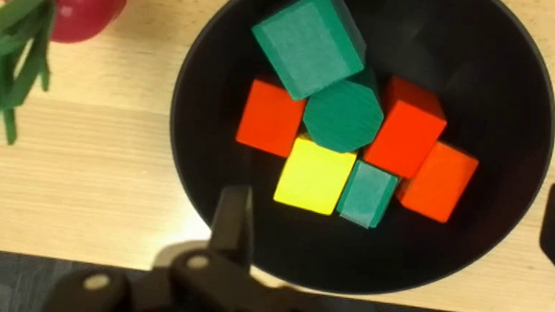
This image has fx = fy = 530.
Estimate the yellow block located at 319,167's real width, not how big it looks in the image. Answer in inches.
1.3 inches
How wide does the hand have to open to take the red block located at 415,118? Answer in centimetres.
2.8 centimetres
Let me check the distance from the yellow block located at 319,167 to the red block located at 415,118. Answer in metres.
0.055 metres
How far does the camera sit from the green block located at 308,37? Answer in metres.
0.230 metres
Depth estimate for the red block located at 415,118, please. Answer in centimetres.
25.6 centimetres
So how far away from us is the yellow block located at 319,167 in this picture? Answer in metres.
0.276 metres
